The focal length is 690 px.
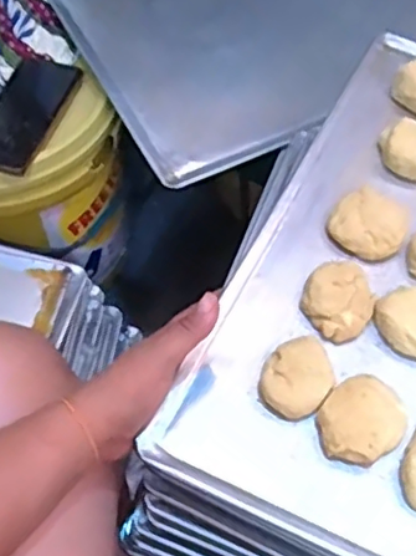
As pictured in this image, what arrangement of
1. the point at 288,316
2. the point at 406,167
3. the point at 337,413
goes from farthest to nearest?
1. the point at 406,167
2. the point at 288,316
3. the point at 337,413

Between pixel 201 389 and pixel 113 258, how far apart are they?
56.0cm

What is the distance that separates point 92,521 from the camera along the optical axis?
0.477 m

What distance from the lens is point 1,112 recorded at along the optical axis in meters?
0.828

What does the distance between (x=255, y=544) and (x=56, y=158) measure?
0.477 m

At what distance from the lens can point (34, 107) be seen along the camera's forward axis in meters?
0.817

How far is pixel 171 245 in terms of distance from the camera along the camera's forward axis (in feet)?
3.685

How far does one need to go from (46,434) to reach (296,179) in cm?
29.6

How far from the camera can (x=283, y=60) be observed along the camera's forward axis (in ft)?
2.705

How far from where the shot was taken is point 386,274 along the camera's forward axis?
54.0 centimetres

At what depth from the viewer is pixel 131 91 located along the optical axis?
0.791 metres

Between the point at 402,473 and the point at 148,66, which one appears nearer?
the point at 402,473

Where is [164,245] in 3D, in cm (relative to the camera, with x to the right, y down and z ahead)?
(-6.8, -4.8, 112.2)

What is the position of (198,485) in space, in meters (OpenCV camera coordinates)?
(-0.007, 0.141, 0.456)

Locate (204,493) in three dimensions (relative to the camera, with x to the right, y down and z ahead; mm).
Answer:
(-3, 147, 459)

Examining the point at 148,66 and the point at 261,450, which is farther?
the point at 148,66

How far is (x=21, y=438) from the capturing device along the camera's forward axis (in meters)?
0.406

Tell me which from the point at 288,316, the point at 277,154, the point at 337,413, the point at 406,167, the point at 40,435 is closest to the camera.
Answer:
the point at 40,435

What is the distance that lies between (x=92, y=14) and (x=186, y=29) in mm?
110

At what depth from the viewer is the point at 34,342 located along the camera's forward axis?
51.9 cm

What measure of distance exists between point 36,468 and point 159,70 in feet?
1.731

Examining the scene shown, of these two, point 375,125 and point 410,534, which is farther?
point 375,125

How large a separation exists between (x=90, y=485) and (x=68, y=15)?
23.20 inches
